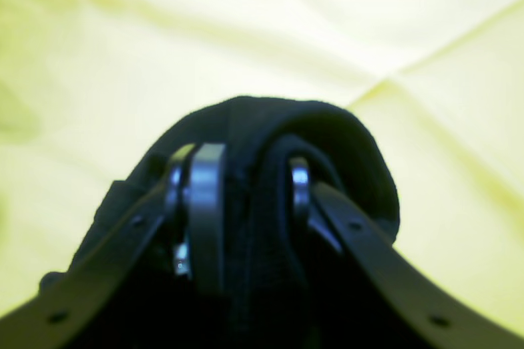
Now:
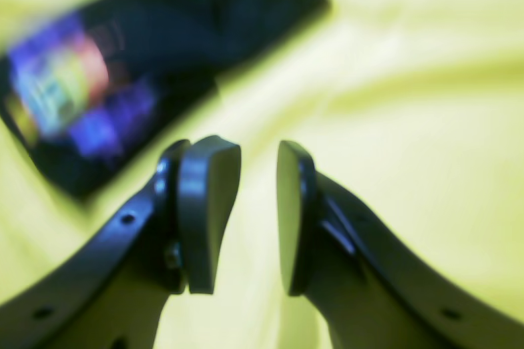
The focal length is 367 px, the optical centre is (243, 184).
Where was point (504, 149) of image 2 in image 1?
out of view
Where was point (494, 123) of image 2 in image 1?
out of view
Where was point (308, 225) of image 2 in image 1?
on the gripper
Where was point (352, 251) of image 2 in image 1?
on the gripper
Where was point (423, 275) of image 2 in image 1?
on the gripper
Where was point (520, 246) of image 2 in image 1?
out of view
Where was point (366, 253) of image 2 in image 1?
on the gripper
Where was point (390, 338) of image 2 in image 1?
on the gripper
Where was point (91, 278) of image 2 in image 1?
on the gripper
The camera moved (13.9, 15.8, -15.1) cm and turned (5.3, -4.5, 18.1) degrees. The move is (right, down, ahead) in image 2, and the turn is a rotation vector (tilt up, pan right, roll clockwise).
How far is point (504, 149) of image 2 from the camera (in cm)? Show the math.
Same point in image 1: out of view, so can't triangulate
Estimated depth ≈ 27.6 cm
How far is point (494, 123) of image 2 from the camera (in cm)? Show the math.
Same point in image 1: out of view, so can't triangulate
Estimated depth ≈ 28.6 cm
